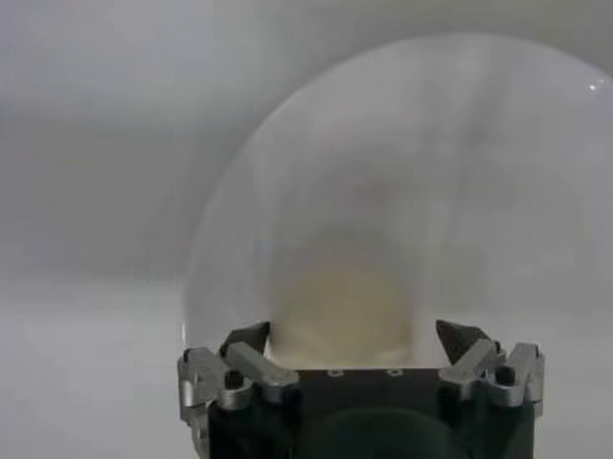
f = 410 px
[request] How much is the distance from the surface at (428, 129) to the surface at (46, 170) in millimetres? Return JSON.
[reply] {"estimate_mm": 217}
[request] Report the depth value at the surface at (305, 140). Measure in millimetres. Return JSON.
[reply] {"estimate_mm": 223}
[request] Find the depth of the surface at (395, 110). Measure in millimetres. Return JSON.
[reply] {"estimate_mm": 228}
[request] Does the surface at (246, 272) sit beyond the 100mm mark from the camera? Return JSON.
[reply] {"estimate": true}
[request] depth of the surface at (46, 170)
Measure in millimetres. Return JSON.
[reply] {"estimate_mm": 241}
[request] Tell me the distance between the surface at (174, 351) and the surface at (305, 140). Measure in millimetres. Return JSON.
[reply] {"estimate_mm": 141}
[request] Distance of the surface at (174, 351) from camera < 200mm? Return JSON.
[reply] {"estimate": false}
